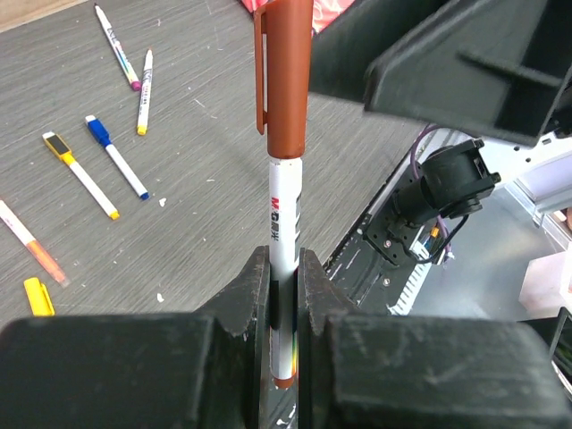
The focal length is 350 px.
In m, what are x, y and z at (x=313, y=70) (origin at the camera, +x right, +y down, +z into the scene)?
(0.010, -0.053, 0.127)

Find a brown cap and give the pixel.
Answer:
[286,80]

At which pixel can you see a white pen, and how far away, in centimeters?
(283, 215), 10.6 centimeters

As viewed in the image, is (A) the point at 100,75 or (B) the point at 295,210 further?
(A) the point at 100,75

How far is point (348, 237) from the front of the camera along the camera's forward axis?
49.4cm

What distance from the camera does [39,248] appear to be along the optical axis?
1.050ft

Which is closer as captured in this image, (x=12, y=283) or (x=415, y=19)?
(x=415, y=19)

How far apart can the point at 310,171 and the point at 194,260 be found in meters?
0.21

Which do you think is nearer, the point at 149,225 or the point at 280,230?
the point at 280,230

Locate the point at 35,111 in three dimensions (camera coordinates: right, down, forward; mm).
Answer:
(-268, -112, 369)

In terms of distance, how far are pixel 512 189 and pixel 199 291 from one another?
2.164 ft

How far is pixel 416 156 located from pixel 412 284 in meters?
0.23

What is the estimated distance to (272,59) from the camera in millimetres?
87

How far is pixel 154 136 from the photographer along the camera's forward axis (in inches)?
16.46

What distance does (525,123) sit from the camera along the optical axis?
13.2 cm

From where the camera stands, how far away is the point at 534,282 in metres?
0.59

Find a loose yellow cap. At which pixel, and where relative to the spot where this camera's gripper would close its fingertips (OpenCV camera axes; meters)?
[38,296], offset (-0.215, 0.053, 0.155)

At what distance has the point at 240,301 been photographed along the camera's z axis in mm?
89

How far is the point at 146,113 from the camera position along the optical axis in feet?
1.36

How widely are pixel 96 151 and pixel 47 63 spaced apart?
0.12m
